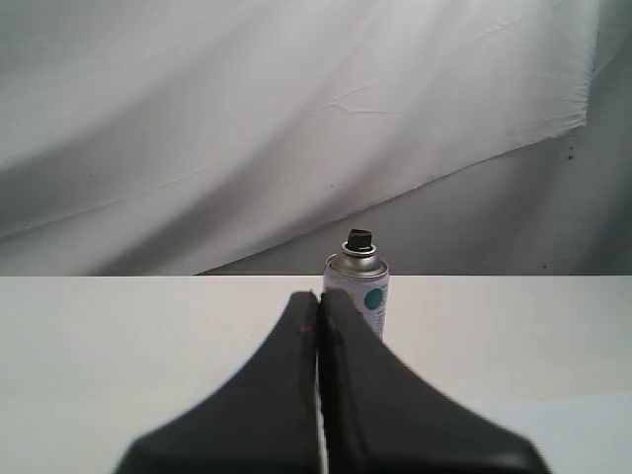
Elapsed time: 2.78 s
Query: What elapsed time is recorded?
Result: 2.78 seconds
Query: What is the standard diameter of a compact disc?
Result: 12 centimetres
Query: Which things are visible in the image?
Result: A spray can, a dark gripper, a pale surface and a white sheet are visible.
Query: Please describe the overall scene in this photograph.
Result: A metallic can with a black nozzle stands on a pale, flat surface. A loosely hung white sheet covers much of the grey background. A dark, blurred gripper extends into view from the bottom edge and partly hides the can.
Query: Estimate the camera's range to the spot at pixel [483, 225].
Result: 1.071 m
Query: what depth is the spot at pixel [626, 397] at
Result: 0.480 m
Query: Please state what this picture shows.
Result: The picture shows a spray can on a light-coloured surface, seen behind a dark gripper, with white fabric hanging in the background.
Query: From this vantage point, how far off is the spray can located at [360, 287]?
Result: 0.418 m
